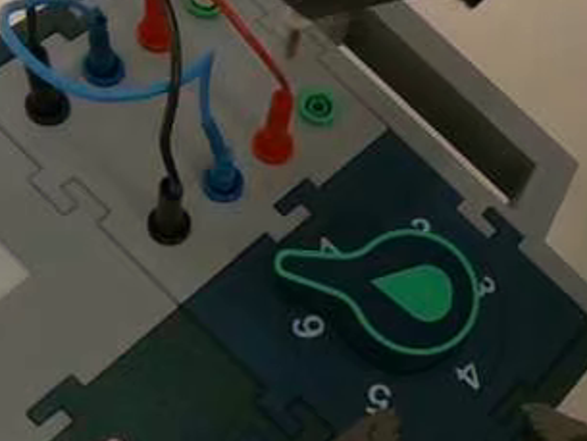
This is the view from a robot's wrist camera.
What is the distance between the camera and the spot at (422,185)? Roughly is fine. Write numbers in words.
thirty centimetres
What is the distance between the camera and the empty green socket at (318,106)? Roughly is fine. Write numbers in words.
thirty-one centimetres
What is the distance between the camera and the spot at (258,203)? Roughly is fine. Write numbers in words.
twenty-nine centimetres
What is the distance between the camera and the spot at (364,293)? Roughly is fine. Write numbers in words.
twenty-five centimetres
What is the distance between the camera and the spot at (231,4)? Roughly is fine. Write numbers in words.
thirty-two centimetres
What is the distance between the camera and the spot at (322,158)? Roughly is fine. Write numbers in words.
thirty centimetres
